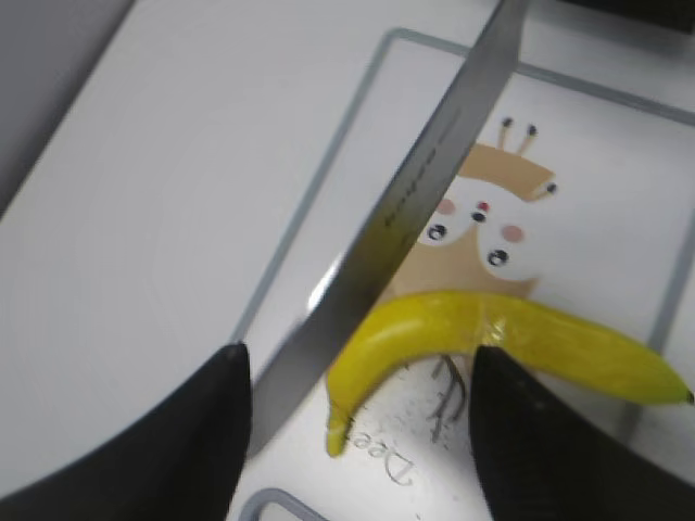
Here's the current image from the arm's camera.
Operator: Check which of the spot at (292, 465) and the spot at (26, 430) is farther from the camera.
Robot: spot at (26, 430)
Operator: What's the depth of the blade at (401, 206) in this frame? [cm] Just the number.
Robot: 34.7
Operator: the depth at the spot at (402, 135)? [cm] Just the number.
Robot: 36.0
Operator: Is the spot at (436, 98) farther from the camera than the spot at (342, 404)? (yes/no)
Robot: Yes.
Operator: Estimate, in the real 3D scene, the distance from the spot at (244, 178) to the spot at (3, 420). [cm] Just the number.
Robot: 24.2
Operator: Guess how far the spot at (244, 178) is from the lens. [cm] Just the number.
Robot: 38.3
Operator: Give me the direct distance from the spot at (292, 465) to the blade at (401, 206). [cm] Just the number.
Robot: 17.2
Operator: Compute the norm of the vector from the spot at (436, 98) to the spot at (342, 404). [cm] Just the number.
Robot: 21.0
